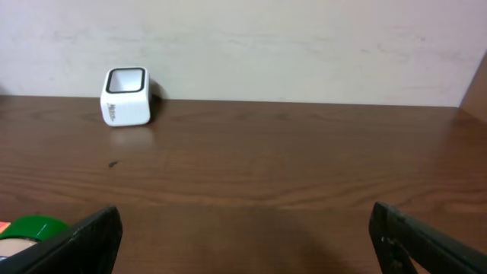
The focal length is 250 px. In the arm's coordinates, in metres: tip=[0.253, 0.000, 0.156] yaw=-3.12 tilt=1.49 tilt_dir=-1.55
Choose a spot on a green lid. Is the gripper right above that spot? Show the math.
Green lid: at (36, 227)
Where the gripper would land: below the image
Gap right in the image: about -0.176 m
Gap up in the image: about 0.078 m
Image right, in the arm's axes = (cos(yaw), sin(yaw)) = (cos(-3.12), sin(-3.12)) = (-1.000, -0.022)
Image up, in the arm's axes = (-sin(yaw), cos(yaw)) = (0.022, -1.000)
Move = gap right * image right + gap up * image up = -0.176 * (-1.000, -0.022) + 0.078 * (0.022, -1.000) = (0.178, -0.074) m
New position = tip + move = (0.253, 0.000) + (0.178, -0.074) = (0.431, -0.074) m
Distance to move = sqrt(0.178^2 + (-0.074)^2) = 0.193 m
Lined up (within 0.02 m)? 0.193 >= 0.02, so no
